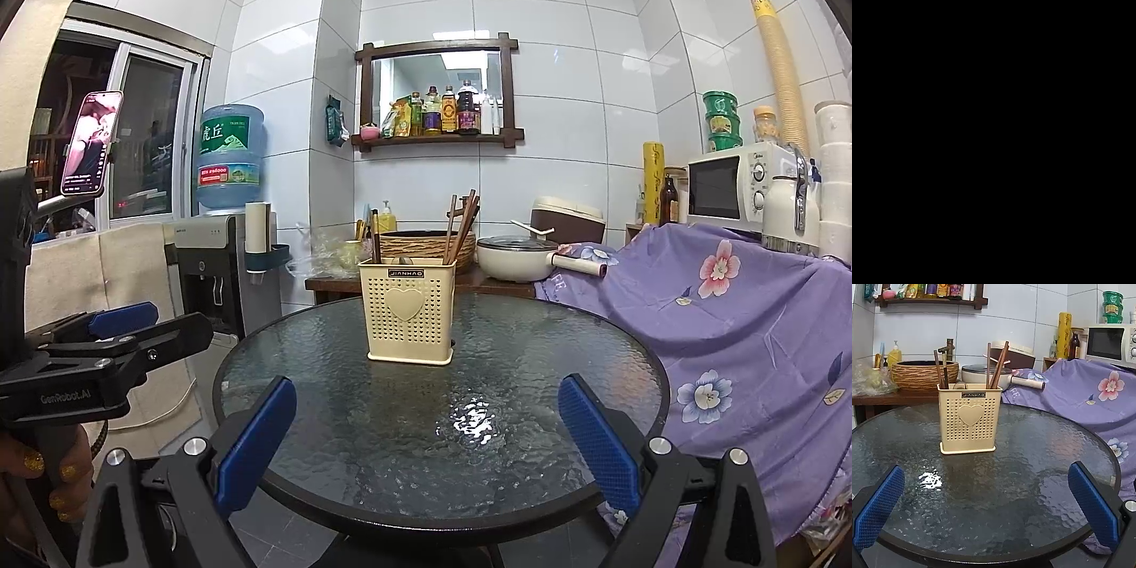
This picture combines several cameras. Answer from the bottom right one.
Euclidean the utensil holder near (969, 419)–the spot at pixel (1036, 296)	137 cm.
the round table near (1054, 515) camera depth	31 cm.
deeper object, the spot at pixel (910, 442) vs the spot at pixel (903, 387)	The spot at pixel (903, 387).
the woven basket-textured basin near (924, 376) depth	93 cm.
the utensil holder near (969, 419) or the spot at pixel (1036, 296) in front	The utensil holder near (969, 419).
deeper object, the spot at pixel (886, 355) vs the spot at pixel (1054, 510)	The spot at pixel (886, 355).
